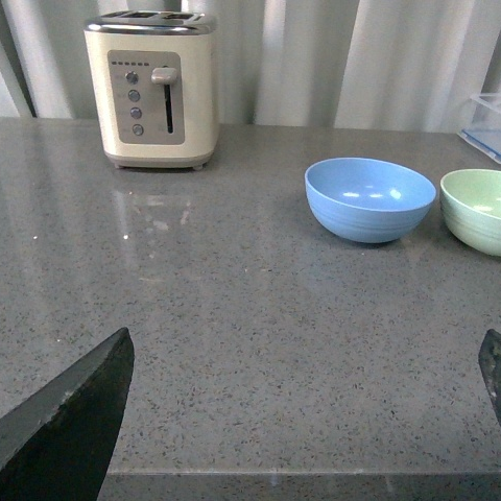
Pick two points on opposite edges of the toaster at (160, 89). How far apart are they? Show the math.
Physical size ≈ 14.8 cm
Edge pixels: (94, 91), (216, 88)
Size in the image = √((216 − 94)² + (91 − 88)²) = 122 px
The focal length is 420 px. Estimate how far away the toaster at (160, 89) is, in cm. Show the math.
Depth = focal length × physical size ÷ size in the image = 420 × 14.8 ÷ 122 = 51.0 cm
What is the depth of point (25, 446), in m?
0.063
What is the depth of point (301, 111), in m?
0.776
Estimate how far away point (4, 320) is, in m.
0.314
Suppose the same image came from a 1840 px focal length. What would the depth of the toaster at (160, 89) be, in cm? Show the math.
Depth = focal length × physical size ÷ size in the image = 1840 × 14.8 ÷ 122 = 223.2 cm
